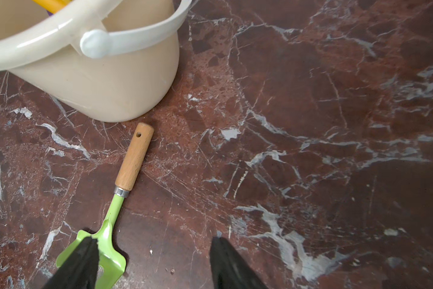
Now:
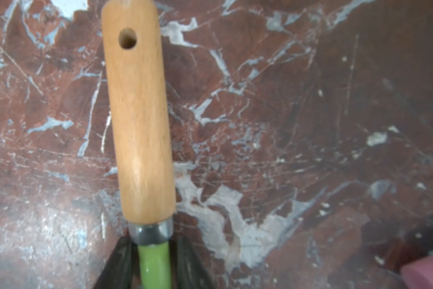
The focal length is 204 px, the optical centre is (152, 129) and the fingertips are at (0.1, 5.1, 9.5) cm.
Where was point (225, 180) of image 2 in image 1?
[296, 228]
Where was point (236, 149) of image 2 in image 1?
[302, 215]
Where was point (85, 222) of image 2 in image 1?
[221, 228]
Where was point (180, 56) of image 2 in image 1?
[276, 165]
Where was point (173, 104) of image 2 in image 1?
[270, 185]
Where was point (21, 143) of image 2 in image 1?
[199, 184]
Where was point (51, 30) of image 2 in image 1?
[219, 143]
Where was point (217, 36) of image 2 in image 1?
[295, 160]
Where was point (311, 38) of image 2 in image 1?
[348, 171]
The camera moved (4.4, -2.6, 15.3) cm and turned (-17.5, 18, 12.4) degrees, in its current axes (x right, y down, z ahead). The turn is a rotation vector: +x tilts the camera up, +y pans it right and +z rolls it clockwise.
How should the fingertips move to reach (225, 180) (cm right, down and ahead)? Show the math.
Same point in image 1: (296, 228)
Lens distortion: small, but non-square pixels can throw off triangulation
Depth ≈ 9.7 cm
Right of the camera = (x − centre x) × depth / focal length = (225 − 152) × 9.7 / 204 = 3.5 cm
Down from the camera = (y − centre y) × depth / focal length = (180 − 129) × 9.7 / 204 = 2.4 cm
Offset = (right, down, depth) − fingertips = (3.5, 2.4, 9.7) − (0.1, 5.1, 9.5) = (3.4, -2.7, 0.2) cm
Between the fingers? no
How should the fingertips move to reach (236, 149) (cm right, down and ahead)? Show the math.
Same point in image 1: (302, 215)
Lens distortion: small, but non-square pixels can throw off triangulation
Depth ≈ 9.7 cm
Right of the camera = (x − centre x) × depth / focal length = (236 − 152) × 9.7 / 204 = 4.0 cm
Down from the camera = (y − centre y) × depth / focal length = (149 − 129) × 9.7 / 204 = 1.0 cm
Offset = (right, down, depth) − fingertips = (4.0, 1.0, 9.7) − (0.1, 5.1, 9.5) = (3.9, -4.1, 0.2) cm
Between the fingers? no
